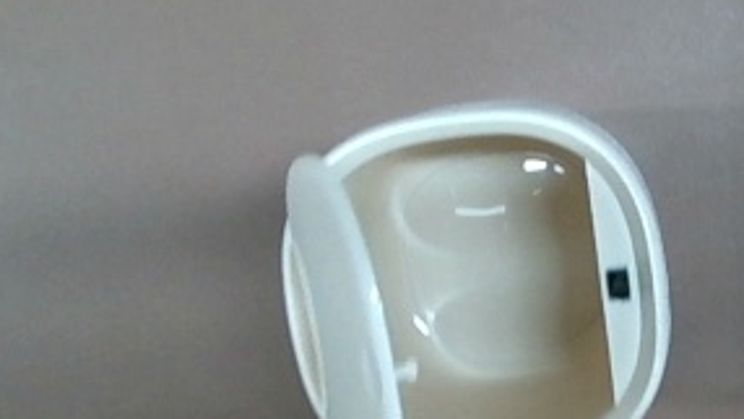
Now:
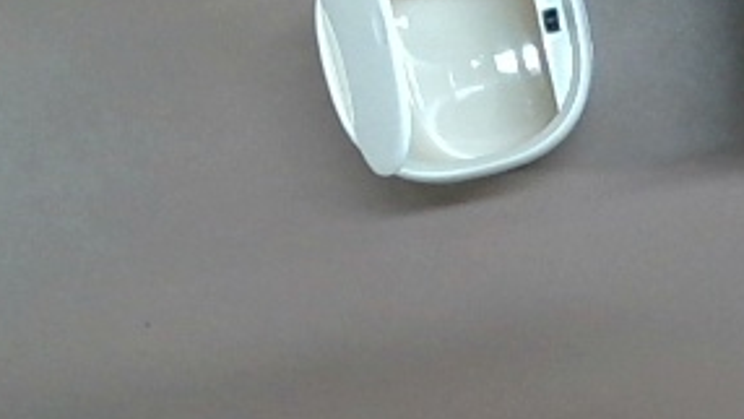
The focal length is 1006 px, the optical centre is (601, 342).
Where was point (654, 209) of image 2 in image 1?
out of view
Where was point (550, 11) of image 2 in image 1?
[617, 271]
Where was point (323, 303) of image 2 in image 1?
out of view
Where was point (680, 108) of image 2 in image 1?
out of view
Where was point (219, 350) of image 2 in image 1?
out of view
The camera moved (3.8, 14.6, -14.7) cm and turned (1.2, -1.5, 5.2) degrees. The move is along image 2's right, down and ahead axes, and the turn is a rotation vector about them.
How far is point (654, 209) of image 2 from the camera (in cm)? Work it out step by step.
In image 1: out of view, so can't triangulate
Depth by eye ≈ 64.6 cm
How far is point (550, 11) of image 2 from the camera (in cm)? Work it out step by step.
In image 1: (617, 271)
Lens distortion: small
Without the rotation = (617, 271) rotated by (-1.2, 1.5, -5.2) degrees = (638, 290)
Shift in y = 290 - 11 = 279 px
Pixels from centre = 290 - 342 = -52 px
Depth = (focal length * move down - pixels from centre * move ahead) / shift = (1006 * 14.6 - (-52) * (-14.7)) / 279 = (14687.6 - 764.4) / 279 = 13923.2 / 279 = 49.9 cm
